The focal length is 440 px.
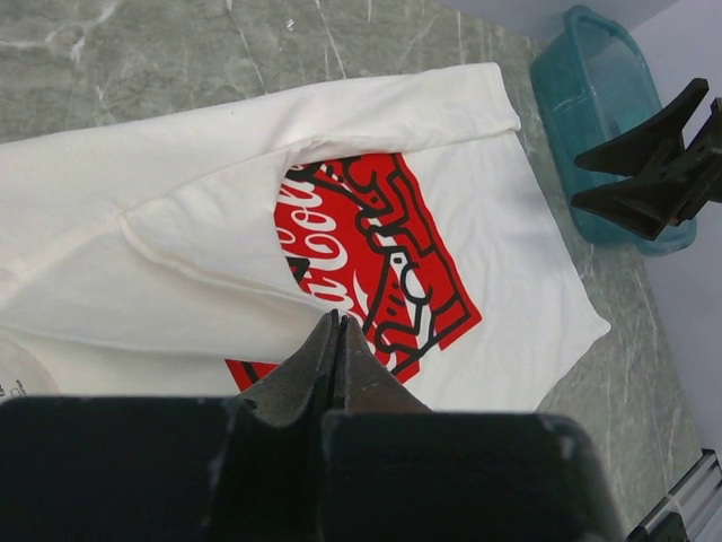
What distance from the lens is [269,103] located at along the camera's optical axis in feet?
1.25

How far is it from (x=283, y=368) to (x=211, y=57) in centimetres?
34.7

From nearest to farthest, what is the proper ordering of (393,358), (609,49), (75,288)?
(75,288)
(393,358)
(609,49)

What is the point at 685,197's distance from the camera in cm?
36.5

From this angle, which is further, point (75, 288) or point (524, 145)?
point (524, 145)

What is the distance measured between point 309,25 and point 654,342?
2.227 feet

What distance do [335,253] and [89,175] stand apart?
0.621 feet

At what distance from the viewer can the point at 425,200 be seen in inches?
18.26

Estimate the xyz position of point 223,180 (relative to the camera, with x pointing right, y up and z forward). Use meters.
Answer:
(-0.103, 0.071, 0.335)

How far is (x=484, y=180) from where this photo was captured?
52.9 cm

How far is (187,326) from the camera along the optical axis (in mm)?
310

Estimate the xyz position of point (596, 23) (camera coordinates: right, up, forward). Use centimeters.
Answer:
(35.6, 37.7, 65.6)

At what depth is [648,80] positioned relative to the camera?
0.71 meters

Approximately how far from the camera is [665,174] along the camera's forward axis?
1.197ft

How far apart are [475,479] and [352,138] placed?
412 mm

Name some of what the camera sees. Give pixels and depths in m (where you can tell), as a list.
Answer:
- teal basin [604,102]
- shirt [496,226]: 0.524 m

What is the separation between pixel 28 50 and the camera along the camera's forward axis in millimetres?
285

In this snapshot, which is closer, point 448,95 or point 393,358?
point 393,358
